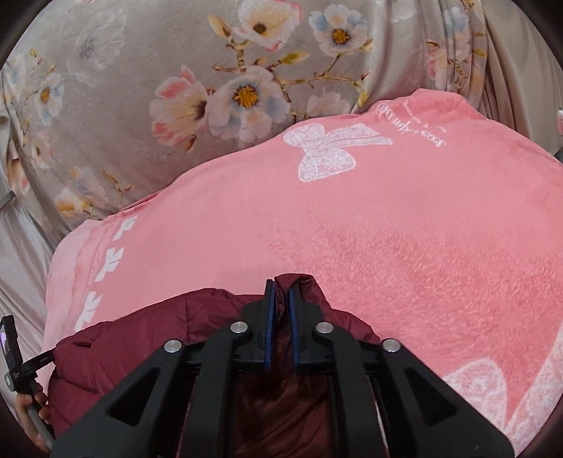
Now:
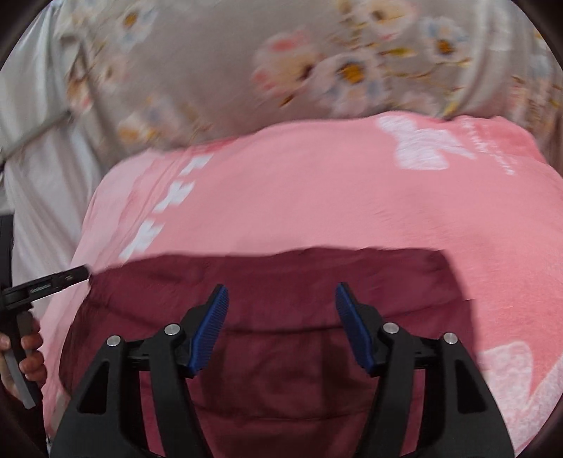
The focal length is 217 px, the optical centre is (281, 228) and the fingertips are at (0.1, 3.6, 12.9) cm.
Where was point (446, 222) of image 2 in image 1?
[352, 232]
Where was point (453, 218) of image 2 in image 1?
[362, 224]
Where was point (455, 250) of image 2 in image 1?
[362, 266]
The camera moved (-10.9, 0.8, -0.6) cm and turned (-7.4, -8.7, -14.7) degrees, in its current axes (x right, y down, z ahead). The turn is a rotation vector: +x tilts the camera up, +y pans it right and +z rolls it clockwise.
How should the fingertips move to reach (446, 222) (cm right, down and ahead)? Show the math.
In image 1: (352, 232)
Lens distortion: too large to triangulate
Estimated depth ≈ 23.4 cm
Right of the camera ≈ 22.7 cm
Down from the camera ≈ -0.9 cm
Offset = (right, down, depth) - fingertips = (22.7, -0.9, 23.4) - (0.1, 3.6, 12.9) = (22.6, -4.5, 10.5) cm
Between the fingers? no
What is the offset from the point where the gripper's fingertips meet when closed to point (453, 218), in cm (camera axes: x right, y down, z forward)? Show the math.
In image 1: (362, 224)
Lens distortion: too large to triangulate
Estimated depth ≈ 23.3 cm
Right of the camera ≈ 24.3 cm
Down from the camera ≈ -1.4 cm
Offset = (right, down, depth) - fingertips = (24.3, -1.4, 23.3) - (0.1, 3.6, 12.9) = (24.2, -5.0, 10.4) cm
Between the fingers? no
